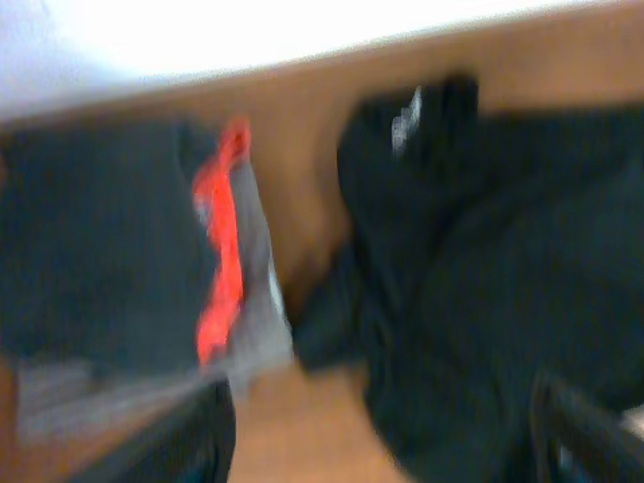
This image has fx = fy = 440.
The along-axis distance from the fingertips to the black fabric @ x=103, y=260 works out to 25.0 cm.
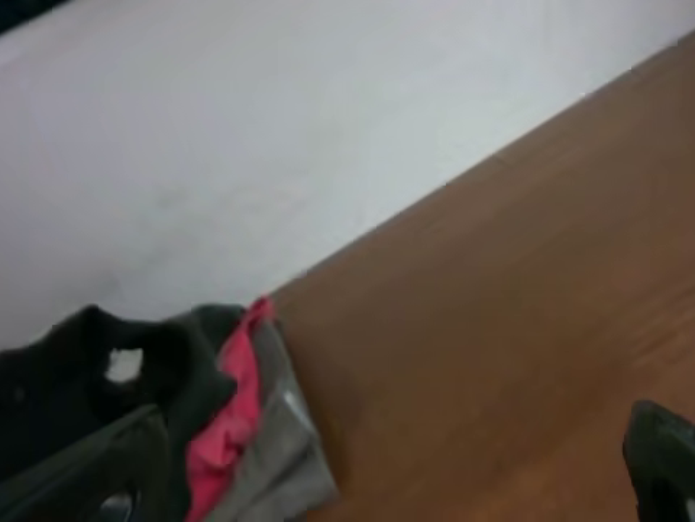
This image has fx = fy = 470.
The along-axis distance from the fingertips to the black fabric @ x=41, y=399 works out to 18.7 cm.
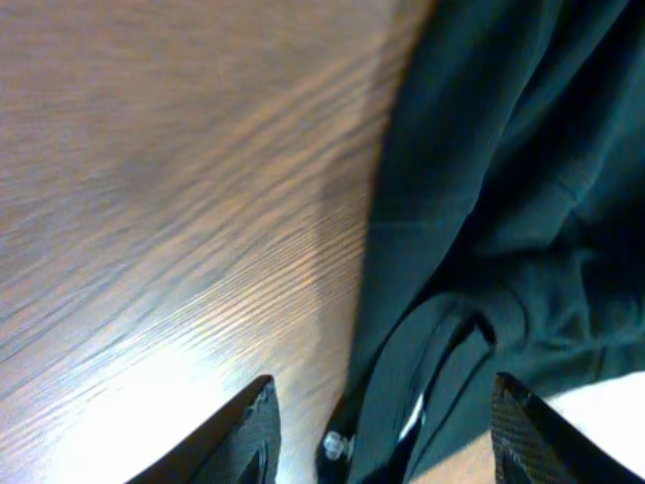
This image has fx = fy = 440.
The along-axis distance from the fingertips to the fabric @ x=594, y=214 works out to 9.4 cm.
